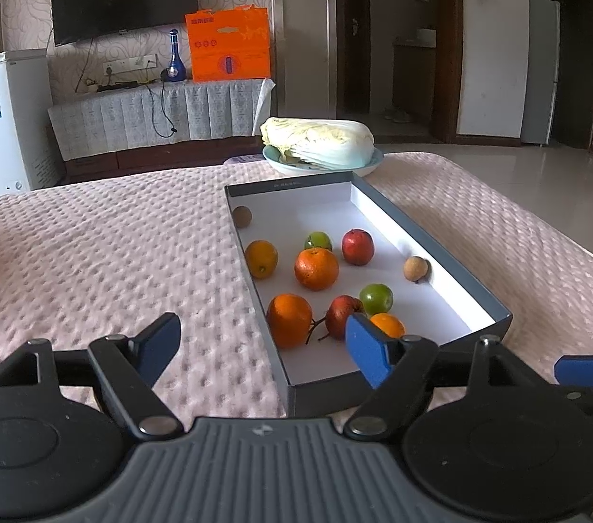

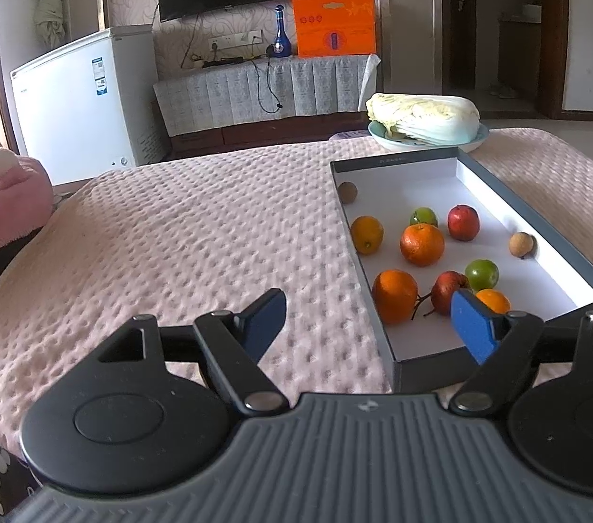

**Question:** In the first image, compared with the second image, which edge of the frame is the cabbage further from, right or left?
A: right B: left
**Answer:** A

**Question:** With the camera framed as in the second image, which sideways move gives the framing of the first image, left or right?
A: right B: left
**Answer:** A

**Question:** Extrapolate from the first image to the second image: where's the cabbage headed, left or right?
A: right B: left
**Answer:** A

